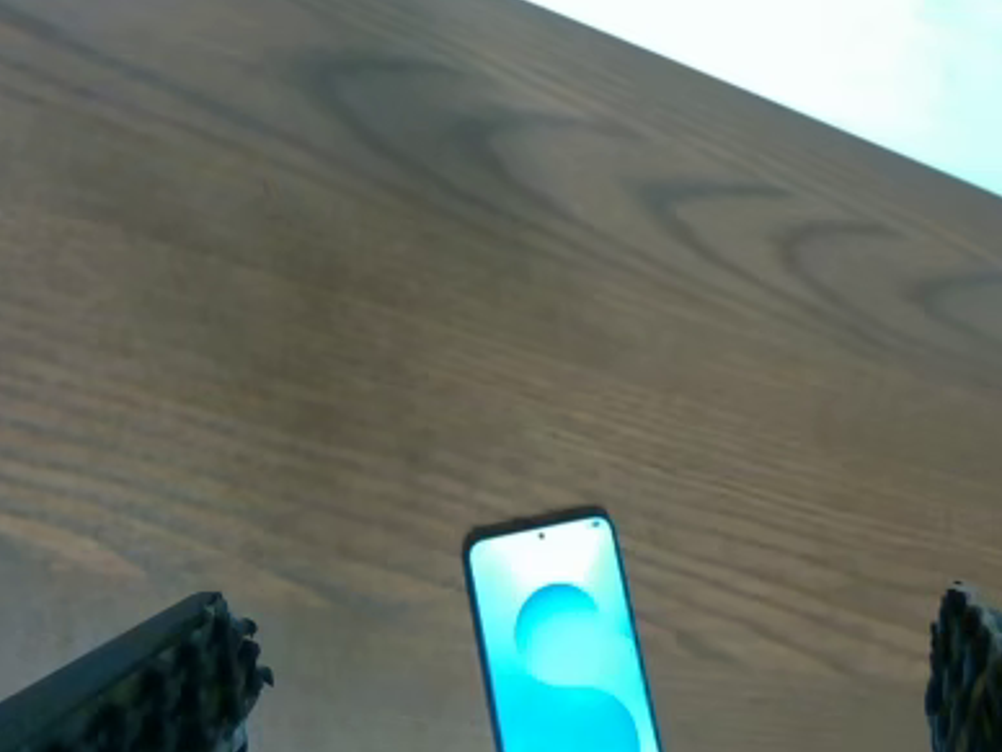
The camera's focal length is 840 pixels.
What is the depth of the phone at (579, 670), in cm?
39.3
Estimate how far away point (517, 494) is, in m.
0.406
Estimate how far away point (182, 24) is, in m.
0.408
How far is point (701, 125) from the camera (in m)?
0.523
